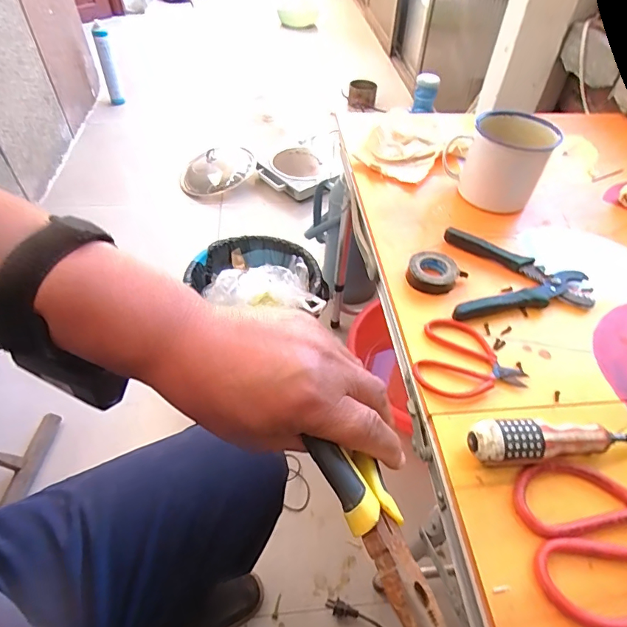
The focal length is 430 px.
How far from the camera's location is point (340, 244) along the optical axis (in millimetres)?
942

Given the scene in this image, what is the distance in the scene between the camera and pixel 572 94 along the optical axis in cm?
92.5

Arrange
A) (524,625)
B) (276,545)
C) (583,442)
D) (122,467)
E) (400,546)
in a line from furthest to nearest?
(276,545) > (122,467) > (583,442) > (524,625) > (400,546)

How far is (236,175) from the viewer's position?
1480 mm

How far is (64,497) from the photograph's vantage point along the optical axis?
404 millimetres

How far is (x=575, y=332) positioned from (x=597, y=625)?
0.267m

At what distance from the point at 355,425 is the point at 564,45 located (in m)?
1.008

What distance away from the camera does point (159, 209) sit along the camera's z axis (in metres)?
1.504

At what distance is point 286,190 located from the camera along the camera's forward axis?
1.454 metres

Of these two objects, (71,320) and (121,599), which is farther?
(121,599)

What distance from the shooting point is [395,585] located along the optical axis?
197 millimetres

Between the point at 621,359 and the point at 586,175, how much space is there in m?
0.351

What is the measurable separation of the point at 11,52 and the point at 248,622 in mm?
1648

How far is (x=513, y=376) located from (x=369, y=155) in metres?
0.413

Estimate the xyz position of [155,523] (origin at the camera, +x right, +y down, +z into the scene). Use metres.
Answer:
(-0.145, 0.192, 0.395)

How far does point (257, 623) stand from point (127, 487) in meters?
0.464

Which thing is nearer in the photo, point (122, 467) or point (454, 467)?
point (454, 467)

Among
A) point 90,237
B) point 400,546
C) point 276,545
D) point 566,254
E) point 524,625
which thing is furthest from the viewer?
point 276,545

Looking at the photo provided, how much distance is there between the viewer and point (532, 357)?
0.420m

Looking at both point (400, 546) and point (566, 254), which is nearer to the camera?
point (400, 546)

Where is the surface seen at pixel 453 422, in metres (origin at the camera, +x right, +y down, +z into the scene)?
(0.122, 0.095, 0.375)

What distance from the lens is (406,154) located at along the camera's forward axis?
2.115 feet

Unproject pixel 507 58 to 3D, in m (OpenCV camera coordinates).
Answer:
(0.431, -0.565, 0.956)
